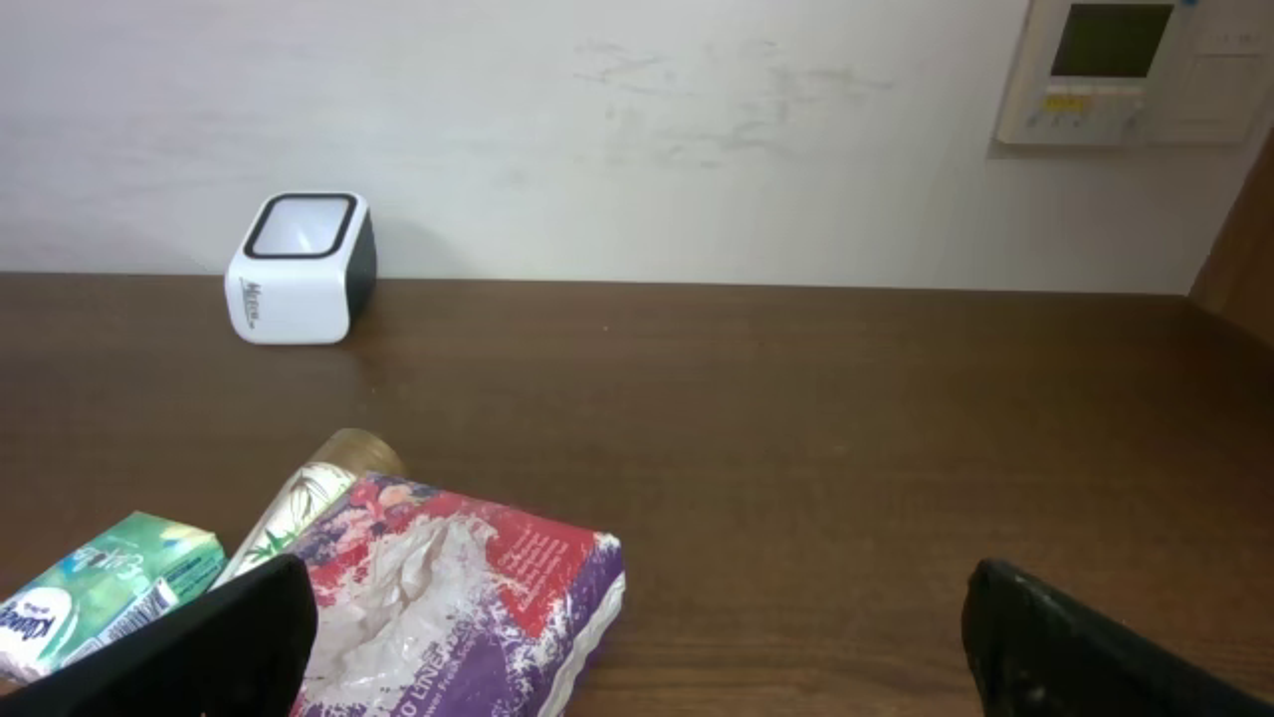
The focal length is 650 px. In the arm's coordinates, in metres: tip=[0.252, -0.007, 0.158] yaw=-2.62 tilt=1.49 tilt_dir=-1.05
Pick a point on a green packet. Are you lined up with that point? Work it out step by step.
Green packet: at (144, 568)
Going straight down, the gripper lands: below the picture
Offset right in the picture ~ -0.205 m
Offset up in the picture ~ 0.126 m
Picture right, in the arm's axes = (cos(yaw), sin(yaw)) = (cos(-2.62), sin(-2.62)) = (-0.867, -0.498)
Picture up, in the arm's axes = (-sin(yaw), cos(yaw)) = (0.498, -0.867)
Move = offset right * picture right + offset up * picture up = -0.205 * (-0.867, -0.498) + 0.126 * (0.498, -0.867) = (0.240, -0.007) m
New position = tip + move = (0.252, -0.007) + (0.240, -0.007) = (0.492, -0.014) m
Length of the move = sqrt(0.240**2 + (-0.007)**2) = 0.240 m
Lined up (within 0.02 m)? 0.240 >= 0.02, so no
